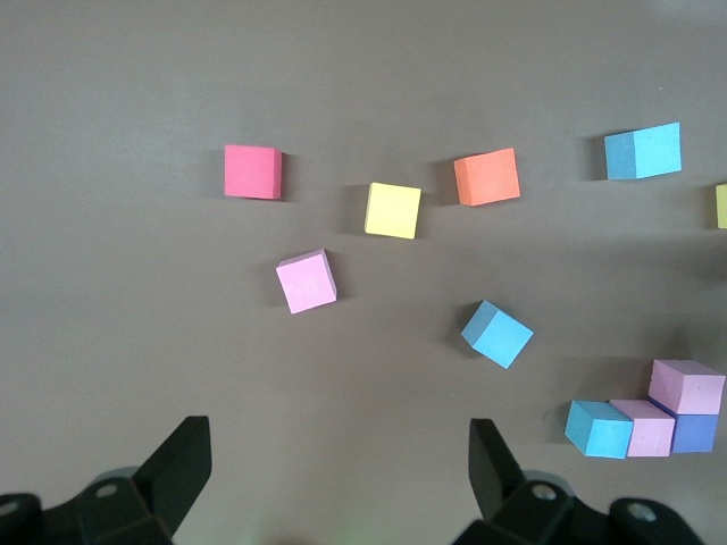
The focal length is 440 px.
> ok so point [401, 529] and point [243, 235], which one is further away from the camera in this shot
Point [401, 529].
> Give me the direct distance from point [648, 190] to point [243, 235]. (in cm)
57.2 cm.
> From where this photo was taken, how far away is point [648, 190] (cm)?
62.1 cm.
